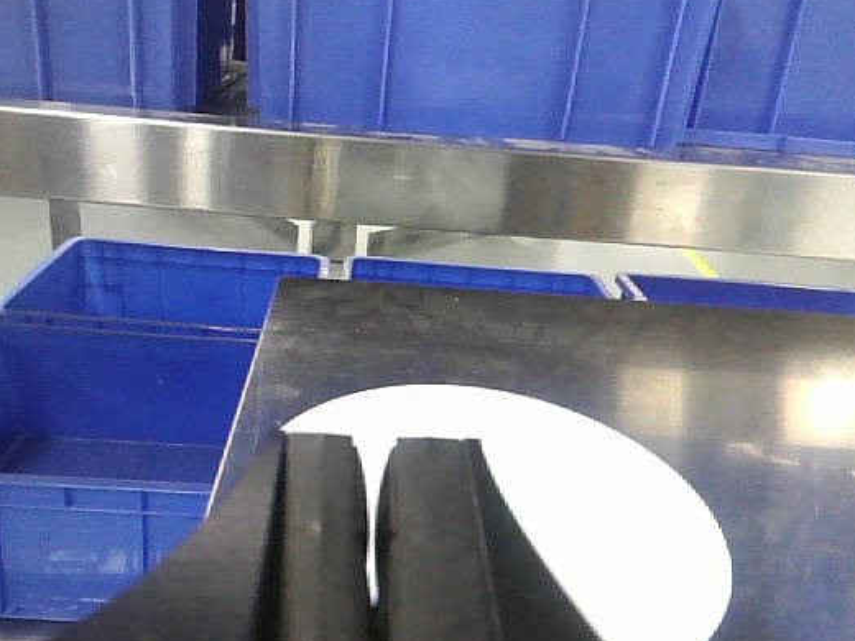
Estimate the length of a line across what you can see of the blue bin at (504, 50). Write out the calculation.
True size ≈ 31.7 cm
Opposite edges: (249, 50), (704, 50)
Size in the image = 704 - 249 = 455 px
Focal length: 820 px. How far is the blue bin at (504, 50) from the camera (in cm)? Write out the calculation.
Distance from the camera = focal length * true size / size in the image = 820 * 31.7 / 455 = 57.1 cm
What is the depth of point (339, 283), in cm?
58.2
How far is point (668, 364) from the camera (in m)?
0.49
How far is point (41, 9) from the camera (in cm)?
54.9
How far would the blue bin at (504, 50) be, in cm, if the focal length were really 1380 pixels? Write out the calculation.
Distance from the camera = focal length * true size / size in the image = 1380 * 31.7 / 455 = 96.1 cm
